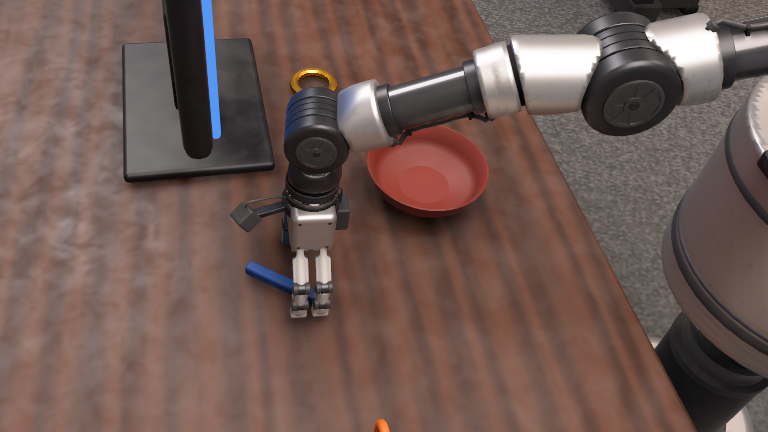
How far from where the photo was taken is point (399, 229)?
42.43 inches

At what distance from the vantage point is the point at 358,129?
2.518 ft

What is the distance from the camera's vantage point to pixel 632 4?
107.87 inches

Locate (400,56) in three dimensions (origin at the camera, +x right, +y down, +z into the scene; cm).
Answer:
(3.0, -29.1, 134.7)

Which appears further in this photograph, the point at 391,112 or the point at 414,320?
the point at 414,320

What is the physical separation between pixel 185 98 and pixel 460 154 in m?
0.496

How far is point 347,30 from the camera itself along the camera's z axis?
4.531 ft

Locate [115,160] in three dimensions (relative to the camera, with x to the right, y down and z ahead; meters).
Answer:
(-0.401, -0.083, 1.103)

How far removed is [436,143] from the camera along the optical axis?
1.171m

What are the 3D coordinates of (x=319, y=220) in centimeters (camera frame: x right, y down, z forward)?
(-7.5, 0.5, 85.9)

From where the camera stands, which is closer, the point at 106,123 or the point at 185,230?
the point at 185,230

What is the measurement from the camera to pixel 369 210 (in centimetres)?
109.5

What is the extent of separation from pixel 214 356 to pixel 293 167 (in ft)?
0.861

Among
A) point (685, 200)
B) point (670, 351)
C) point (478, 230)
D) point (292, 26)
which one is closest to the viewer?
point (685, 200)

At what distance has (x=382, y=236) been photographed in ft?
3.495

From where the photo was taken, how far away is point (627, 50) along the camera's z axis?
2.366 feet

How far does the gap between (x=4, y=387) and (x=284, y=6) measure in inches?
33.58

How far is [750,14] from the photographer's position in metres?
3.011

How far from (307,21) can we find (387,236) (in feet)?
1.735

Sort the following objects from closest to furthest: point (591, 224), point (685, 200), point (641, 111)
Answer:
point (641, 111) < point (685, 200) < point (591, 224)

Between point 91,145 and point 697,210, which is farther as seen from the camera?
point 91,145

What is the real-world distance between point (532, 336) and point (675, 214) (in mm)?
269

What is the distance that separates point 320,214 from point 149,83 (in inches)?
19.73
